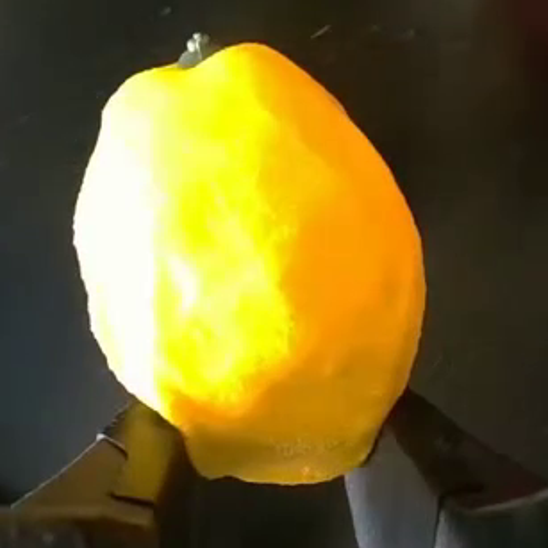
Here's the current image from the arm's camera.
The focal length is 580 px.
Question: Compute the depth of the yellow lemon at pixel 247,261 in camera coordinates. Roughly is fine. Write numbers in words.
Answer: seventy-two millimetres

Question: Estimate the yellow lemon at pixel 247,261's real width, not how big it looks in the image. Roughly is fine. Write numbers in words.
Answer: forty-eight millimetres

